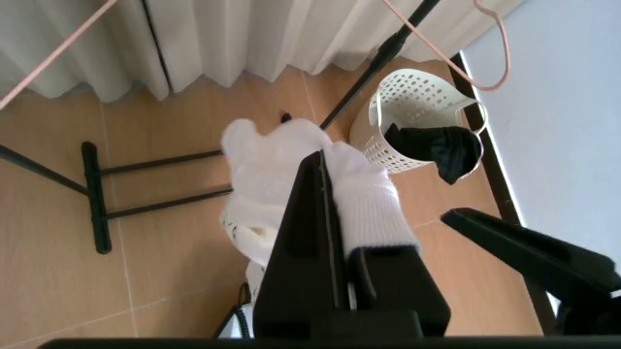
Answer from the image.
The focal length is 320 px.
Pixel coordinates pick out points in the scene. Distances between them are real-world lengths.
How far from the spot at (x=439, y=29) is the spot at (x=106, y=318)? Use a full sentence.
The real-world distance between the spot at (x=106, y=318) and the spot at (x=439, y=29) is approximately 1.672 m.

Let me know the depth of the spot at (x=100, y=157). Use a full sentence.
Relative to the camera, the spot at (x=100, y=157) sits at a depth of 1.139 m.

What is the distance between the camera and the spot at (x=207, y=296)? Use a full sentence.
The spot at (x=207, y=296) appears at a camera distance of 1.130 m.

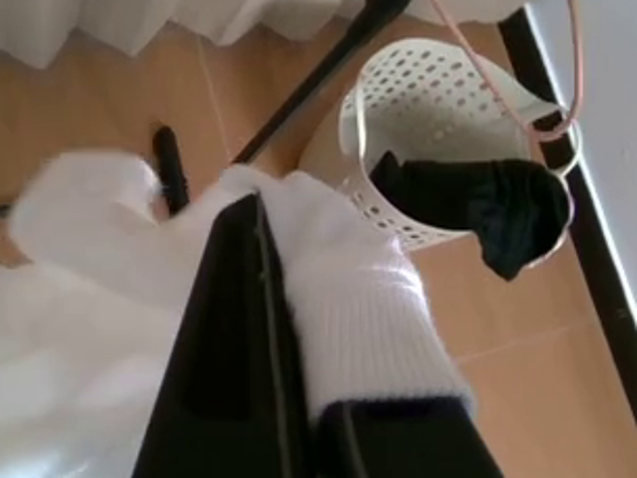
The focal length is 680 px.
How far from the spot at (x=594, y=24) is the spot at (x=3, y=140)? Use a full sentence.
The real-world distance between the spot at (x=3, y=140) and the spot at (x=594, y=24) is approximately 1.294 m.

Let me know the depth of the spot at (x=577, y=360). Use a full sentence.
Relative to the camera, the spot at (x=577, y=360) sits at a depth of 1.666 m.

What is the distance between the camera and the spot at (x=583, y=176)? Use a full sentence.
The spot at (x=583, y=176) appears at a camera distance of 1.701 m.

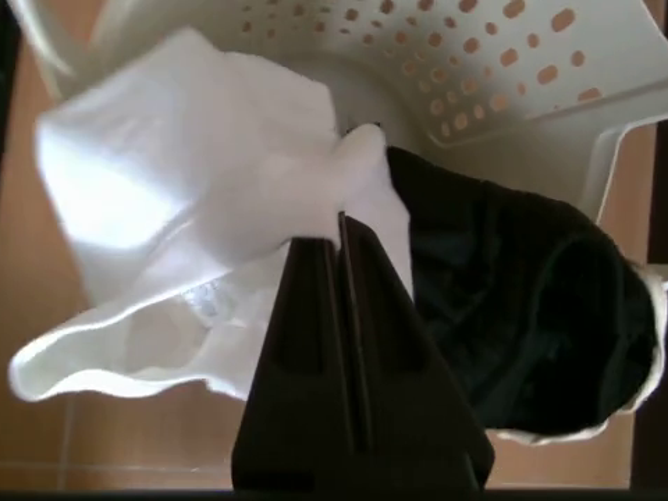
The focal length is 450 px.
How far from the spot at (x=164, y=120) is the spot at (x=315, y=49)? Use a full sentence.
The real-world distance between the spot at (x=315, y=49) and the spot at (x=164, y=120) is approximately 0.431 m.

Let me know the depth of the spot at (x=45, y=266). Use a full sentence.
Relative to the camera, the spot at (x=45, y=266) sits at a depth of 0.553 m.

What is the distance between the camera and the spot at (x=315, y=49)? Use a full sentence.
The spot at (x=315, y=49) appears at a camera distance of 0.581 m.

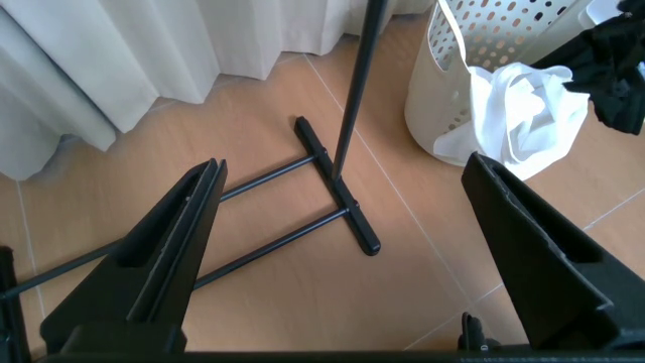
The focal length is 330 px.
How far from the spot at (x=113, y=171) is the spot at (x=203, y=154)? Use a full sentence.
The real-world distance between the spot at (x=203, y=154) and the spot at (x=113, y=171) is approximately 0.221 m.

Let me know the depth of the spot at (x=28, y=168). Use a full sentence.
Relative to the camera, the spot at (x=28, y=168) sits at a depth of 0.769 m.

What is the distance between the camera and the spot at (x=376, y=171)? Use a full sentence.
The spot at (x=376, y=171) appears at a camera distance of 0.867 m.

